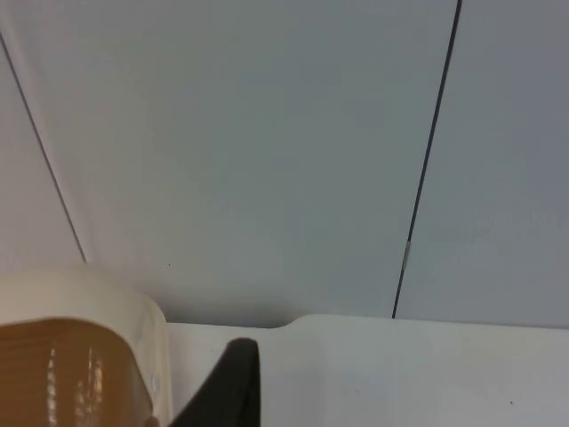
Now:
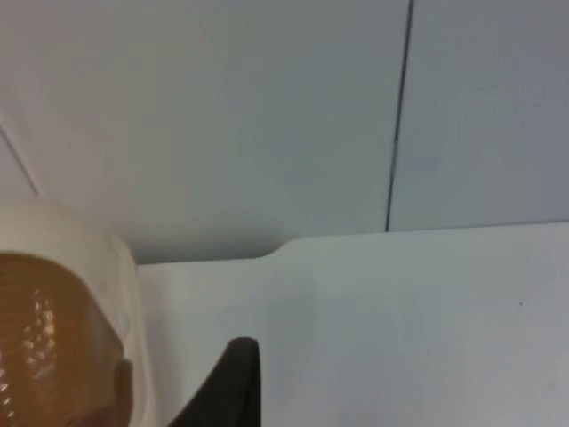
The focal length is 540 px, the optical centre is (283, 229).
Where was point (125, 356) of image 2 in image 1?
[154, 414]
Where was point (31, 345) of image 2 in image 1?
[81, 400]
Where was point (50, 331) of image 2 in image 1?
[98, 388]
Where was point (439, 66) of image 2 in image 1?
[453, 186]
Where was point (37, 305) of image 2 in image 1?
[90, 364]
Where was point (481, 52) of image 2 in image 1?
[491, 179]
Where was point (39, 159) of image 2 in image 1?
[92, 221]
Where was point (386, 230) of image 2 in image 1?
[393, 316]
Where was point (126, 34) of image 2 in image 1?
[189, 131]
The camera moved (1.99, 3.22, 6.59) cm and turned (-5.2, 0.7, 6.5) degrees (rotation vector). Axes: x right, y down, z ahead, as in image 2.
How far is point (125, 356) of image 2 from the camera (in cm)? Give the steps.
Match in image 1: (154, 414)
Lens distortion: small
With the camera's turn undone = (154, 414) rotated by (5.2, -0.7, -6.5) degrees = (169, 375)
Disparity in x = 169 - 125 = 44 px
Pixels from centre = 169 - 283 = -114 px
Depth = (focal length * move right - pixels from centre * move ahead) / disparity = (540 * 1.99 - (-114) * 6.59) / 44 = (1074.6 - (-751.26)) / 44 = 1825.86 / 44 = 41.5 cm
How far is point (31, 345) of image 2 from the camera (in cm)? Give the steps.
Match in image 1: (81, 400)
Lens distortion: small
With the camera's turn undone = (81, 400) rotated by (5.2, -0.7, -6.5) degrees = (96, 370)
Disparity in x = 96 - 31 = 65 px
Pixels from centre = 96 - 283 = -187 px
Depth = (focal length * move right - pixels from centre * move ahead) / disparity = (540 * 1.99 - (-187) * 6.59) / 65 = (1074.6 - (-1232.33)) / 65 = 2306.93 / 65 = 35.5 cm
